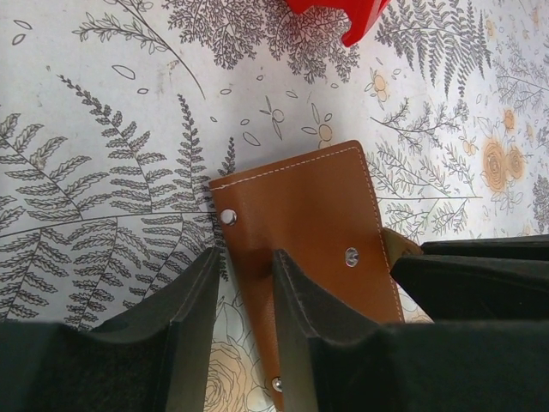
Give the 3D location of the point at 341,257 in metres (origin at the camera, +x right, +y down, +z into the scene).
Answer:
(0.030, 0.023, 0.170)

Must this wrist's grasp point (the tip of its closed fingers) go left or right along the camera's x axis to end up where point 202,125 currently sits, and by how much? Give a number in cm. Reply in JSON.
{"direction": "left", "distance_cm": 1.9}

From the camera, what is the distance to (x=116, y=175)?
0.130 metres

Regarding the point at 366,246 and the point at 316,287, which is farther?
the point at 366,246

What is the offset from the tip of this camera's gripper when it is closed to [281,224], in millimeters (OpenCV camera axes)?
(14, -13, 7)

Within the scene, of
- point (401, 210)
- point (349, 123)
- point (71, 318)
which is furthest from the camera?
point (401, 210)

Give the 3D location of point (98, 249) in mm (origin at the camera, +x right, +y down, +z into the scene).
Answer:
(-61, 15, 124)

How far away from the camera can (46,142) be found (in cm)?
11.7

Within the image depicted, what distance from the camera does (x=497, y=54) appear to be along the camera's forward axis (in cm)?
33.5

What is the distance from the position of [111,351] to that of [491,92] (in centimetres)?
36.5

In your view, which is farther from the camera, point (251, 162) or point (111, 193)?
point (251, 162)

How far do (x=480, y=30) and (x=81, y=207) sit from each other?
1.120 feet

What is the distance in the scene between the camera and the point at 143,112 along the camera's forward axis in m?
0.137

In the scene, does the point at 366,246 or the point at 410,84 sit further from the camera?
the point at 410,84

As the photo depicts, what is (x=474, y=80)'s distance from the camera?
12.03 inches

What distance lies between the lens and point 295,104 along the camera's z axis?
18.5 centimetres

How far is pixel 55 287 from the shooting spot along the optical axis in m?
0.115

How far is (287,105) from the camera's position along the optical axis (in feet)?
0.597

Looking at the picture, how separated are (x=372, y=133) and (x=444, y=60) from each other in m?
0.109

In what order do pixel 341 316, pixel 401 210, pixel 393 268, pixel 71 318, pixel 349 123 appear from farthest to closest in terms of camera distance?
1. pixel 401 210
2. pixel 349 123
3. pixel 393 268
4. pixel 71 318
5. pixel 341 316

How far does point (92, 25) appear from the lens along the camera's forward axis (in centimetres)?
12.8

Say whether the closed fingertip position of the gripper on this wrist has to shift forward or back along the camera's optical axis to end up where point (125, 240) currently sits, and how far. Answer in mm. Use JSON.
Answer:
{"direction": "back", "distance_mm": 19}

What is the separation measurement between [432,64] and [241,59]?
165 mm

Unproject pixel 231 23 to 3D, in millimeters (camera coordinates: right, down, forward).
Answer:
(-20, -82, 165)

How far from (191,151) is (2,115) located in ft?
0.213

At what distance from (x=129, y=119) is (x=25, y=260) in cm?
6.0

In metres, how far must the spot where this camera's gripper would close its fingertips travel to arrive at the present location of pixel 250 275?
0.008
